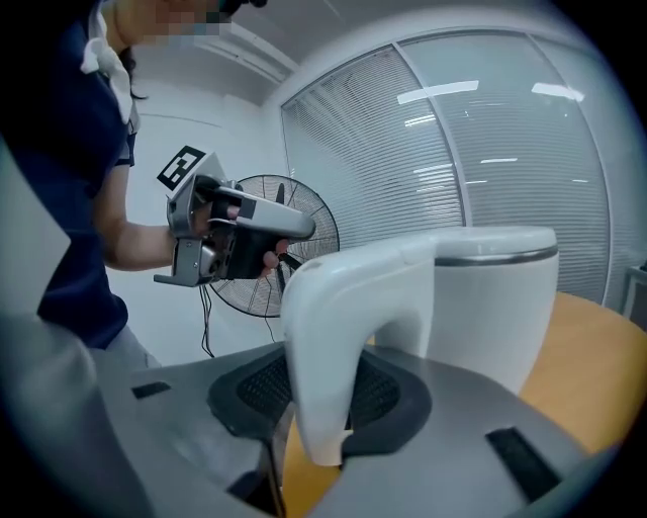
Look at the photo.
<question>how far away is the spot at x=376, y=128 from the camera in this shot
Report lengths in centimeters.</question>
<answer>68.2 centimeters</answer>
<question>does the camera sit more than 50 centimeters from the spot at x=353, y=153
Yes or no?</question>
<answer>yes</answer>
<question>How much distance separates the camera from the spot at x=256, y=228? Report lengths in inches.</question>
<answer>5.8 inches</answer>
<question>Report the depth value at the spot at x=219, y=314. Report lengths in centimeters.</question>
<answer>81.2 centimeters</answer>
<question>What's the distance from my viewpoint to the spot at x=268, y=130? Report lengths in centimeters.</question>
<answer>109.2 centimeters</answer>
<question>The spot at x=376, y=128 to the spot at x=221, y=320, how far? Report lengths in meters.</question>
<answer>1.465 meters</answer>
